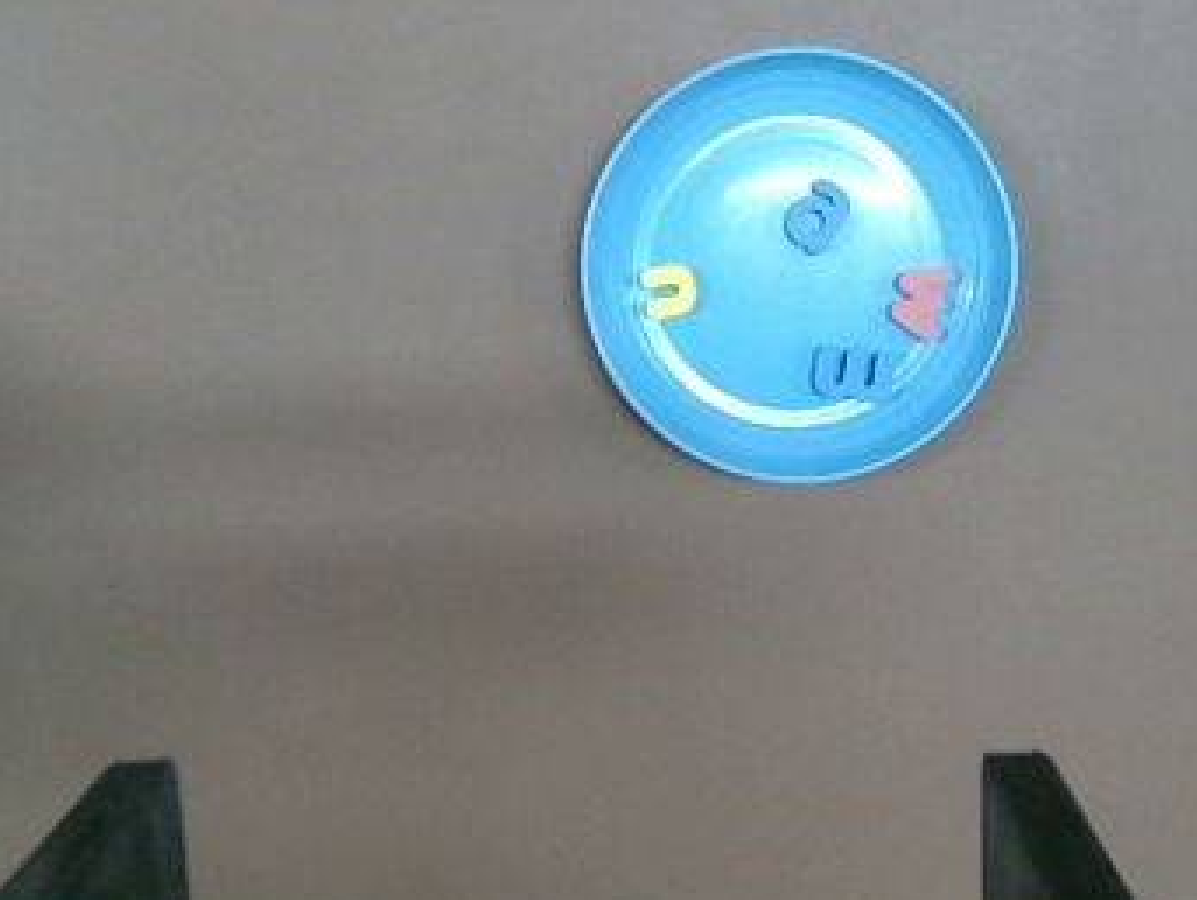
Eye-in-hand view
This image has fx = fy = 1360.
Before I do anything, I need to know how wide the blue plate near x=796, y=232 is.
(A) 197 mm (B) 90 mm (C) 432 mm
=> A
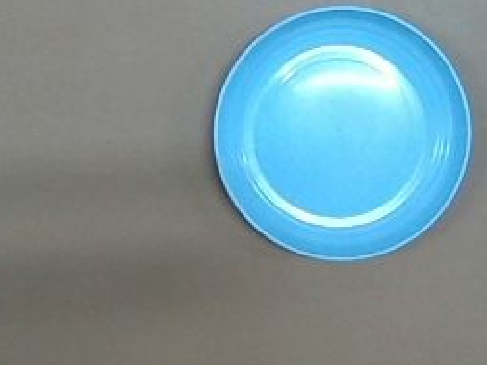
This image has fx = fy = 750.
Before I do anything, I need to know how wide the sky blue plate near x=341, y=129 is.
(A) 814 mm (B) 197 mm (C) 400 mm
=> B
